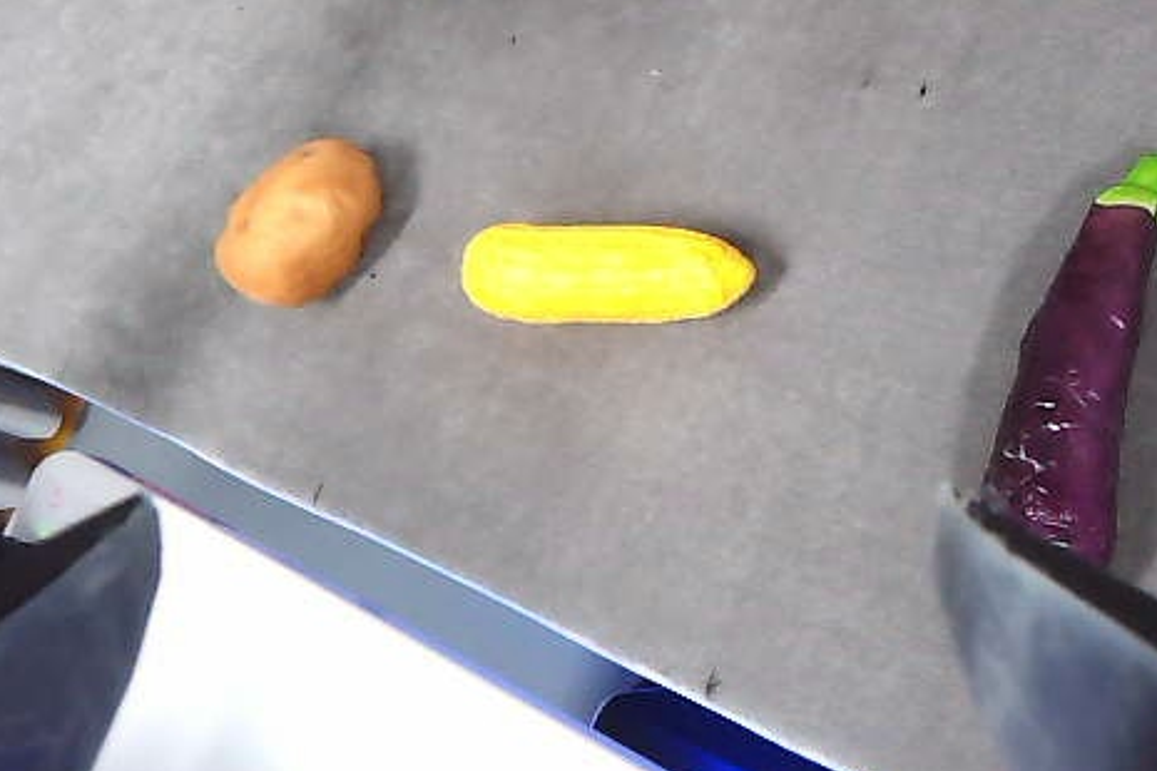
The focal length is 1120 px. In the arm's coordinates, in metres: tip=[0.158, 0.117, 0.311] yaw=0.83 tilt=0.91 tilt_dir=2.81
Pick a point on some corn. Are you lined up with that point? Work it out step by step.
Corn: at (608, 272)
Spot straight below the gripper: (981, 752)
Offset right in the image ≈ -0.112 m
Offset up in the image ≈ 0.181 m
Image right, in the arm's axes = (cos(yaw), sin(yaw)) = (cos(0.83), sin(0.83)) = (0.675, 0.738)
Image up, in the arm's axes = (-sin(yaw), cos(yaw)) = (-0.738, 0.675)
Move = offset right * image right + offset up * image up = -0.112 * (0.675, 0.738) + 0.181 * (-0.738, 0.675) = (-0.209, 0.040) m
New position = tip + move = (0.158, 0.117) + (-0.209, 0.040) = (-0.051, 0.157) m
Length of the move = sqrt((-0.209)^2 + 0.040^2) = 0.213 m
Lined up (within 0.02 m)? 0.213 >= 0.02, so no
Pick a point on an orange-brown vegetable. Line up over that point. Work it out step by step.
Orange-brown vegetable: at (302, 220)
Spot straight below the gripper: (981, 752)
Offset right in the image ≈ -0.269 m
Offset up in the image ≈ 0.241 m
Image right, in the arm's axes = (cos(yaw), sin(yaw)) = (cos(0.83), sin(0.83)) = (0.675, 0.738)
Image up, in the arm's axes = (-sin(yaw), cos(yaw)) = (-0.738, 0.675)
Move = offset right * image right + offset up * image up = -0.269 * (0.675, 0.738) + 0.241 * (-0.738, 0.675) = (-0.359, -0.036) m
New position = tip + move = (0.158, 0.117) + (-0.359, -0.036) = (-0.201, 0.081) m
Length of the move = sqrt((-0.359)^2 + (-0.036)^2) = 0.361 m
Lined up already (within 0.02 m)? 0.361 >= 0.02, so no
